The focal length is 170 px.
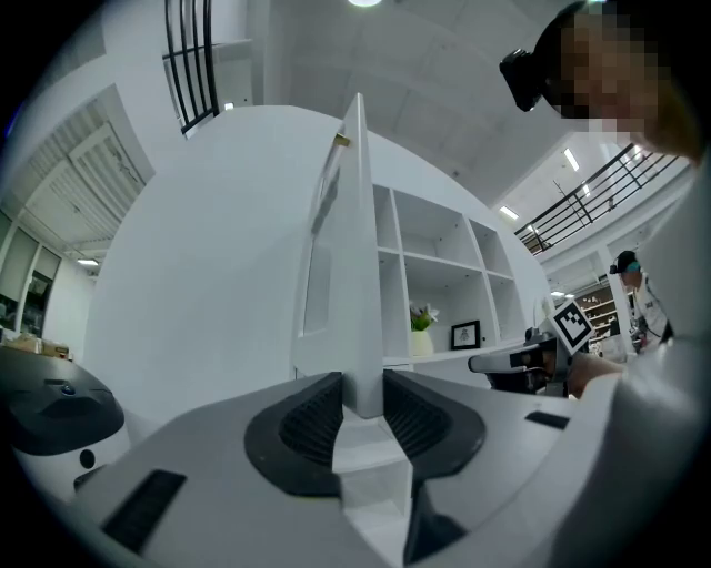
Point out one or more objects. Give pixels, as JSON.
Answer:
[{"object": "cabinet door", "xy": [359, 277]}]

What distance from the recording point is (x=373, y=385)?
95mm

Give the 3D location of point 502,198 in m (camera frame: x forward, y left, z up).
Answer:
(3.733, -4.265, 2.609)

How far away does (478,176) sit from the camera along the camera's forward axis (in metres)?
3.754

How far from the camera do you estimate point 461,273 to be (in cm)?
63.0

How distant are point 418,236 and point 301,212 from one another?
24.60 inches

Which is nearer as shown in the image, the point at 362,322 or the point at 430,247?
the point at 362,322

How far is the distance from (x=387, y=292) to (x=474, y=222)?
64.8 cm

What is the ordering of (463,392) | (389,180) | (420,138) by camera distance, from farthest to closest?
(420,138) → (389,180) → (463,392)

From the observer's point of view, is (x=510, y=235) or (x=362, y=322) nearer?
(x=362, y=322)

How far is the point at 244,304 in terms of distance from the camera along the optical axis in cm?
53.6

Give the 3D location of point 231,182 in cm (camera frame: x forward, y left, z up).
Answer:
(69.6, 69.0, 56.2)

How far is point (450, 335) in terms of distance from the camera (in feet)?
2.352

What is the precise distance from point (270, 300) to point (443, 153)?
17.525 feet

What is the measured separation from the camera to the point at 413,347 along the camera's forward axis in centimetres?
50.1

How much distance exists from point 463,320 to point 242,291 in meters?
0.914

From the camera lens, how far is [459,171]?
3821mm

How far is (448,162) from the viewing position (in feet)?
12.098
